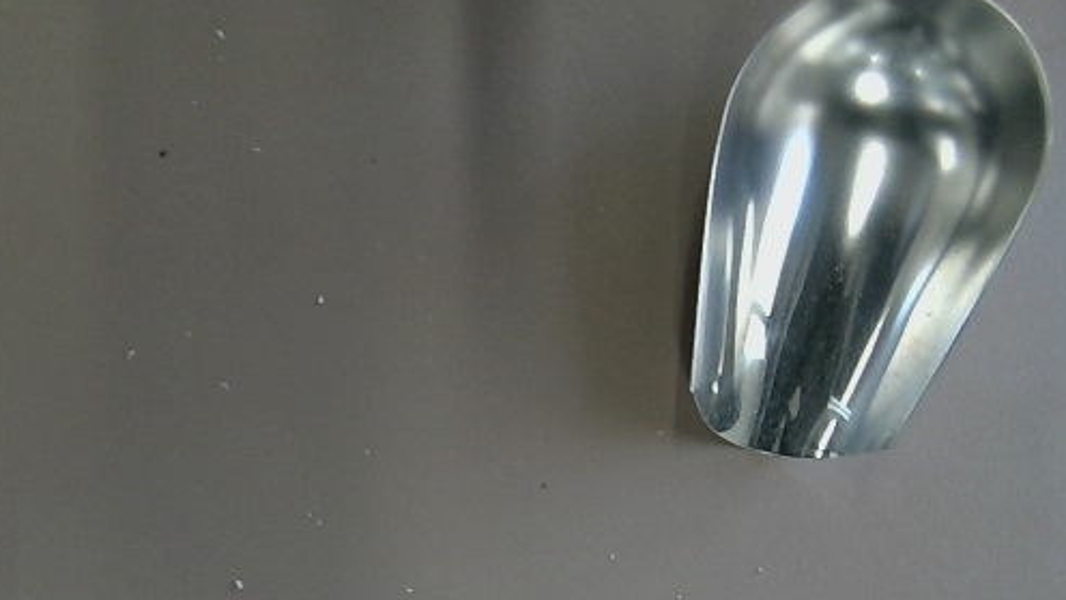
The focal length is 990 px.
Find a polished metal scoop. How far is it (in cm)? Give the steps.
Location: (880, 153)
Edge pixels: (722, 121), (997, 258)
Apparent size = sqrt((997 - 722)**2 + (258 - 121)**2) = 307 px
Physical size ~ 9.5 cm
Distance = focal length * physical size / apparent size = 990 * 9.5 / 307 = 30.6 cm
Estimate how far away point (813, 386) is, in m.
0.321
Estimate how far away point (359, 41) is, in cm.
32.9
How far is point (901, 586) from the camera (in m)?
0.341
